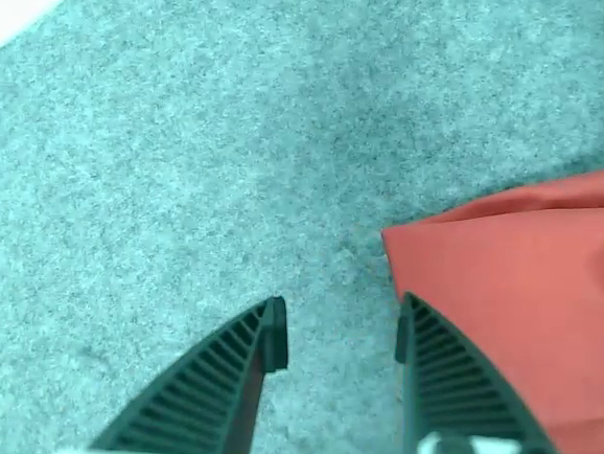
<question>please estimate depth for the surface at (x=576, y=64)
(in meters) Roughly is fine.</question>
<answer>Estimated at 0.24 meters.</answer>
<question>Is the surface at (x=229, y=291) less than 0.1 meters out from the lens?</question>
<answer>No</answer>
<question>Could you estimate how far the surface at (x=116, y=376) is from the camera in meters? Roughly is fine.</question>
<answer>0.26 meters or so.</answer>
<question>What's the distance to the surface at (x=498, y=350) from the camera position in meters? Roughly is fine.</question>
<answer>0.22 meters from the camera.</answer>
<question>distance the surface at (x=116, y=376) and the surface at (x=274, y=73)
(in meters) Roughly is fine.</question>
<answer>That's roughly 0.19 meters.</answer>
<question>Please compute the straight-line distance between the surface at (x=229, y=291) and the surface at (x=576, y=64). (in meters) Roughly is fine.</question>
<answer>They're about 0.22 meters apart.</answer>
